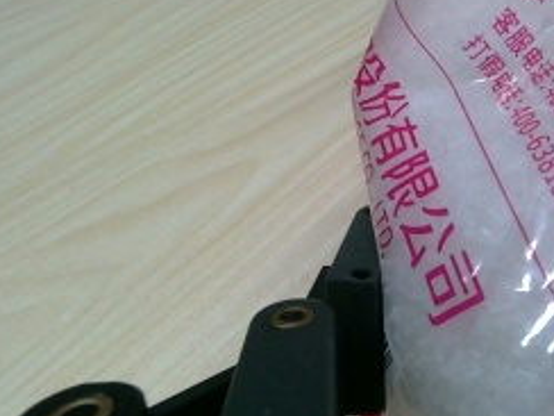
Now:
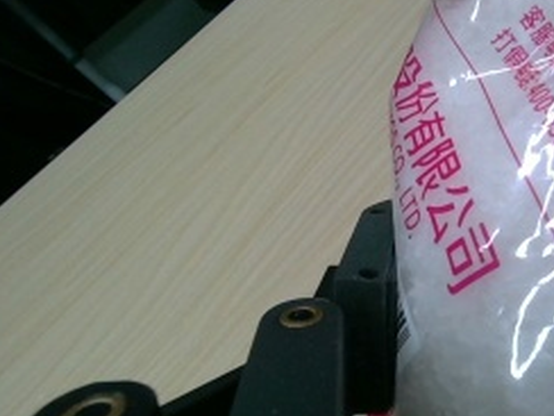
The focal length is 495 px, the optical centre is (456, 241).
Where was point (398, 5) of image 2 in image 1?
out of view
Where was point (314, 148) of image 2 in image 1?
[232, 5]
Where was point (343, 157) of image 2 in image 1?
[269, 22]
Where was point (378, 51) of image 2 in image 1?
out of view
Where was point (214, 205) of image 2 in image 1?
[81, 32]
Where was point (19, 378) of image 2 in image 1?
out of view
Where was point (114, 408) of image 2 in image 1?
on the gripper
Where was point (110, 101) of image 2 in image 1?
out of view
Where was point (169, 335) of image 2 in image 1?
out of view
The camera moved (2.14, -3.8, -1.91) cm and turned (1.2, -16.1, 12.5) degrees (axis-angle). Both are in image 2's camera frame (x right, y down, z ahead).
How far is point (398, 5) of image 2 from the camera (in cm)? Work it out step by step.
Same point in image 1: out of view, so can't triangulate
Depth by eye ≈ 34.3 cm
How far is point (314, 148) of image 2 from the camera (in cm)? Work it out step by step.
Same point in image 1: (232, 5)
Lens distortion: small
Corrected for the turn = (232, 5) rotated by (-1.2, 16.1, -12.5) degrees = (346, 73)
Parallax in y = 73 − 148 = -75 px
Pixels from centre = 73 − 241 = -168 px
Depth = (focal length × move down − pixels from centre × move ahead) / parallax = (495 × (-3.8) − (-168) × (-1.91)) / (-75) = (-1881 − 320.88) / (-75) = -2201.88 / (-75) = 29.4 cm
